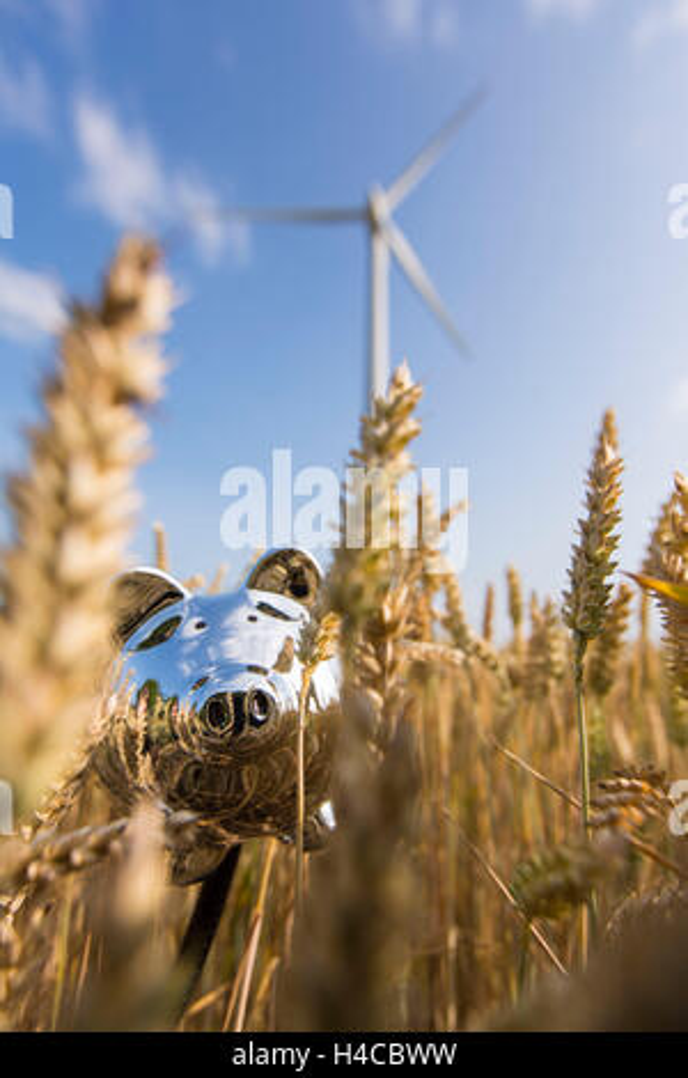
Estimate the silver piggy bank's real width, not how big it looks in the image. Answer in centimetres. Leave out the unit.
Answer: 12.2
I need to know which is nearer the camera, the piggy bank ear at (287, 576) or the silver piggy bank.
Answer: silver piggy bank
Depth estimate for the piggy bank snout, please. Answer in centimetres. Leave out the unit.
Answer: 31.3
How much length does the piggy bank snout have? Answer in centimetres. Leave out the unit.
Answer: 3.3
